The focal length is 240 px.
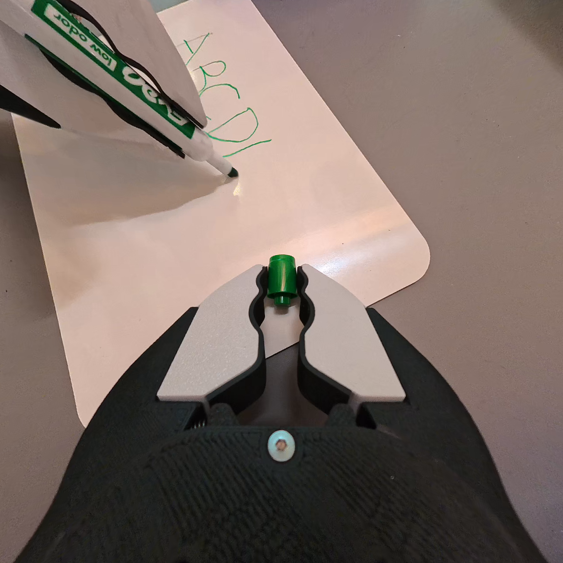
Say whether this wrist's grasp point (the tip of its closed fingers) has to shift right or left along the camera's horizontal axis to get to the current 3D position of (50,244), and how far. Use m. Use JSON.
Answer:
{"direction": "left", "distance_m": 0.162}

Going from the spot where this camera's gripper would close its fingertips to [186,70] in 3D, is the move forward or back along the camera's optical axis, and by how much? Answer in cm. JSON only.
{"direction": "back", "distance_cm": 2.6}

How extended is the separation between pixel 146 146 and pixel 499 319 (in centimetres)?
22.2

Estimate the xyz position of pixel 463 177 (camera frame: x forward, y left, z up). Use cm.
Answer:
(16.1, -12.4, 7.1)

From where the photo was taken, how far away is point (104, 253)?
6.35 inches

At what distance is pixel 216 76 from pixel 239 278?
0.192 meters

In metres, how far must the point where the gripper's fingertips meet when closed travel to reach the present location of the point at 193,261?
0.060

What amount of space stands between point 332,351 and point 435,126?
192 millimetres

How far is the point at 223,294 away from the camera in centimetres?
10.2

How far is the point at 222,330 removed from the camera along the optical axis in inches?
3.30

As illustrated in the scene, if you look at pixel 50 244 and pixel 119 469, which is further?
pixel 50 244

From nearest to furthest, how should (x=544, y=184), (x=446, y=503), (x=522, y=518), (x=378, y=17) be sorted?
(x=446, y=503) < (x=522, y=518) < (x=544, y=184) < (x=378, y=17)

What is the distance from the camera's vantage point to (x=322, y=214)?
6.26 inches

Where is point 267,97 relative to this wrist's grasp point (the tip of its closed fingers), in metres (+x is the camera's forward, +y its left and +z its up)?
(0.044, 0.011, 0.139)

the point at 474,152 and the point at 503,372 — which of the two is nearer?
the point at 503,372

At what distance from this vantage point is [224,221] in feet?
0.531

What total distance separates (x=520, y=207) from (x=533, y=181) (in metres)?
0.022

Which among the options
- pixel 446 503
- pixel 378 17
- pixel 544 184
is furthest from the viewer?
pixel 378 17

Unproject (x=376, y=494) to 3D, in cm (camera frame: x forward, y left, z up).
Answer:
(4.3, -1.7, -3.9)

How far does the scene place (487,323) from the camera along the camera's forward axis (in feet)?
0.446

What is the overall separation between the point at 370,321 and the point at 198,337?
6.2 cm

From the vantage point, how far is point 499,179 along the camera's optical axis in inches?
6.24

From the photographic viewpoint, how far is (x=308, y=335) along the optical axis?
0.082m

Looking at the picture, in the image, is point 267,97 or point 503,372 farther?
point 267,97

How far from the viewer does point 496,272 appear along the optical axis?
0.143m

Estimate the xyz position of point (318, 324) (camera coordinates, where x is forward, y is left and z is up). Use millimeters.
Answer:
(87, -13, -16)
